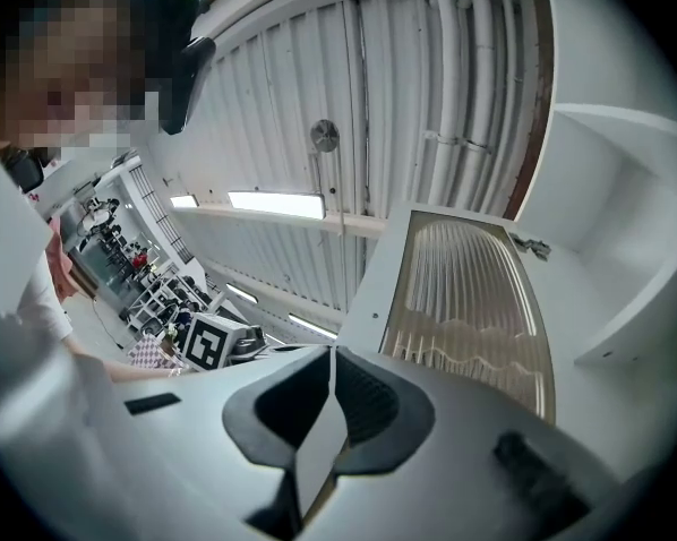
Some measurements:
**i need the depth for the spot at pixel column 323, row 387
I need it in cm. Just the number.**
9.7

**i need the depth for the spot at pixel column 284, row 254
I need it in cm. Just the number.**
261.2

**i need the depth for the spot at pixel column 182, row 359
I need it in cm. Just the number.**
15.0

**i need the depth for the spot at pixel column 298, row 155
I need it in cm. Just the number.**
139.6

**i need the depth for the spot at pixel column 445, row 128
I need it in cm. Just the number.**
59.8

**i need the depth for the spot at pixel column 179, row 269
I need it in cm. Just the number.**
427.1

